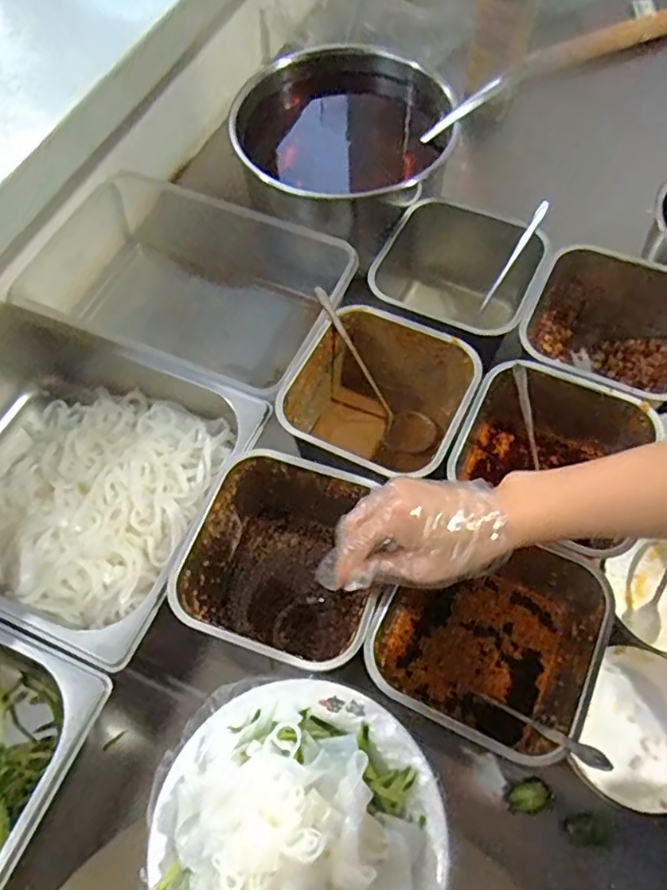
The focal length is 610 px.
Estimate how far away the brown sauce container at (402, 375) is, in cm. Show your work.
Endpoints: (301, 358), (458, 429)
Actual size ≈ 17.3 cm
Apparent size = sqrt((458 - 301)^2 + (429 - 358)^2) = 172 px
Distance = focal length * actual size / apparent size = 610 * 17.3 / 172 = 61.4 cm
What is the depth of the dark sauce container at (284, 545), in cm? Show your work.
Endpoints: (199, 523), (383, 593)
Actual size ≈ 17.0 cm
Apparent size = sqrt((383 - 199)^2 + (593 - 523)^2) = 197 px
Distance = focal length * actual size / apparent size = 610 * 17.0 / 197 = 52.6 cm
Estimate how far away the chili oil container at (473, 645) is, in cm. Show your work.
Endpoints: (362, 654), (603, 654)
Actual size ≈ 19.4 cm
Apparent size = 603 - 362 = 241 px
Distance = focal length * actual size / apparent size = 610 * 19.4 / 241 = 49.1 cm
